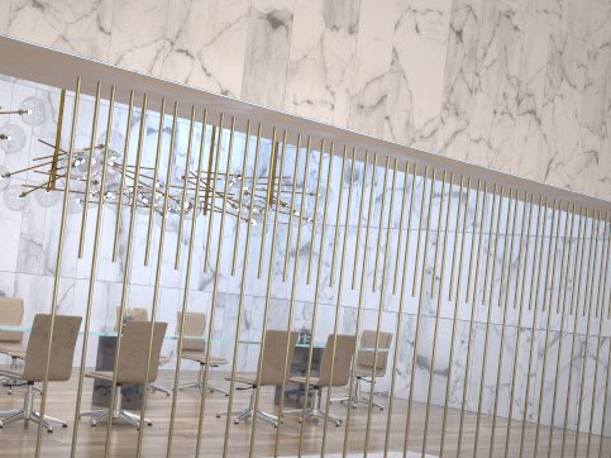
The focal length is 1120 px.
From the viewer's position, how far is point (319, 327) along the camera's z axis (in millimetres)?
17775

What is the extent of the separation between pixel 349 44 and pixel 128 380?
4244 millimetres

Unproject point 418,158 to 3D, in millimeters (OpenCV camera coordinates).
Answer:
(838, -525, 8513)

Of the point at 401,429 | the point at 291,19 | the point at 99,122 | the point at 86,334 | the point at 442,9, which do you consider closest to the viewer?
the point at 86,334

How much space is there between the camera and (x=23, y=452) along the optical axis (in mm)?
8198

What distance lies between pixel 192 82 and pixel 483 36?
9.78 feet

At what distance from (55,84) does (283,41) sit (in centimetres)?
141

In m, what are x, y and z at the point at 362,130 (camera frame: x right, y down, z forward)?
(0.37, -0.65, 7.46)

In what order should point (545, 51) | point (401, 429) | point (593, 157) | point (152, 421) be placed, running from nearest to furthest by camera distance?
1. point (545, 51)
2. point (593, 157)
3. point (152, 421)
4. point (401, 429)

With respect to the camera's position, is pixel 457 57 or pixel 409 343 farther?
pixel 409 343

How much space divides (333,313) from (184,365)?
247 cm

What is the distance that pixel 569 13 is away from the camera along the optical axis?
9410 mm

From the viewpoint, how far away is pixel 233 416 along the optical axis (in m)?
11.9

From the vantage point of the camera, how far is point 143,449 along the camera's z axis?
29.5 feet

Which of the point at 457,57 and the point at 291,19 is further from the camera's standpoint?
the point at 457,57

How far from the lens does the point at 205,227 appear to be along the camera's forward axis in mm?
17414

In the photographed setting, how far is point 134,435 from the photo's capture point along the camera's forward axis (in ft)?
31.8

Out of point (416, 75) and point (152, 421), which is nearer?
point (416, 75)

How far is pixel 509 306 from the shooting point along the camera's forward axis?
15.6 meters

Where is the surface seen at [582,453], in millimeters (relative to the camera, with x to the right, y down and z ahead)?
(2984, 2430, 12319)

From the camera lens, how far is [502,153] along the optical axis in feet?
28.7

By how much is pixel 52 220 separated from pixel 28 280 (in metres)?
0.89

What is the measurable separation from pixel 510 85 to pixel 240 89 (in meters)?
2.94
